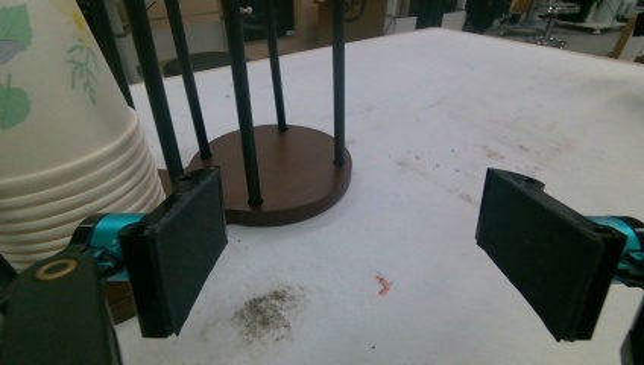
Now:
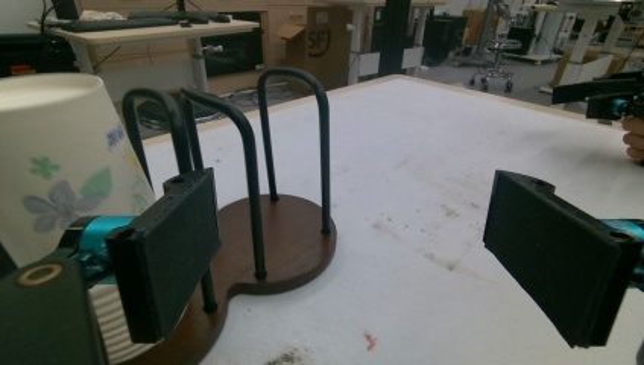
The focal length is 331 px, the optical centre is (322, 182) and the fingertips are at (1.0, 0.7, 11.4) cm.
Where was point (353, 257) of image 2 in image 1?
[370, 193]
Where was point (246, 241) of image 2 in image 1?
[244, 168]
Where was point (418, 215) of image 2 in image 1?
[452, 154]
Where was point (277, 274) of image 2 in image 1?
[275, 203]
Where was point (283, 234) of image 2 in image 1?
[289, 164]
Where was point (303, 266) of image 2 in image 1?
[308, 197]
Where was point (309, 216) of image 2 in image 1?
[321, 148]
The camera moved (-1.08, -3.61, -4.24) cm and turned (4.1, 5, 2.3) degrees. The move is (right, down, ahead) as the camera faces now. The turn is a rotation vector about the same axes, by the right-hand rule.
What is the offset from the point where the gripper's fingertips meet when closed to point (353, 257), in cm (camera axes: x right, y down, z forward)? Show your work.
In image 1: (370, 193)
Lens distortion: small
With the camera's turn undone = (370, 193) rotated by (-4.1, -5, -2.3) degrees = (342, 215)
Disparity in y = 215 − 257 = -42 px
Pixels from centre = 215 − 182 = 33 px
Depth = (focal length × move down − pixels from centre × move ahead) ÷ disparity = (331 × (-3.61) − 33 × (-4.24)) ÷ (-42) = (-1194.91 − (-139.92)) ÷ (-42) = -1054.99 ÷ (-42) = 25.1 cm
Right of the camera = (x − centre x) × depth ÷ focal length = (353 − 322) × 25.1 ÷ 331 = 2.4 cm
Down from the camera = (y − centre y) × depth ÷ focal length = (257 − 182) × 25.1 ÷ 331 = 5.7 cm
From the fingertips = (right, down, depth) − fingertips = (2.4, 5.7, 25.1) − (1.0, 0.7, 11.4) = (1.4, 5.0, 13.7) cm
Would closing now pinch that exact spot? no
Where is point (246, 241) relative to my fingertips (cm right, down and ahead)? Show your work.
In image 1: (244, 168)
Lens distortion: small
With the camera's turn undone = (244, 168) rotated by (-4.1, -5, -2.3) degrees = (213, 195)
Disparity in y = 195 − 241 = -46 px
Pixels from centre = 195 − 182 = 13 px
Depth = (focal length × move down − pixels from centre × move ahead) ÷ disparity = (331 × (-3.61) − 13 × (-4.24)) ÷ (-46) = (-1194.91 − (-55.12)) ÷ (-46) = -1139.79 ÷ (-46) = 24.8 cm
Right of the camera = (x − centre x) × depth ÷ focal length = (246 − 322) × 24.8 ÷ 331 = -5.7 cm
Down from the camera = (y − centre y) × depth ÷ focal length = (241 − 182) × 24.8 ÷ 331 = 4.4 cm
From the fingertips = (right, down, depth) − fingertips = (-5.7, 4.4, 24.8) − (1.0, 0.7, 11.4) = (-6.7, 3.7, 13.4) cm
Would closing now pinch that exact spot? no
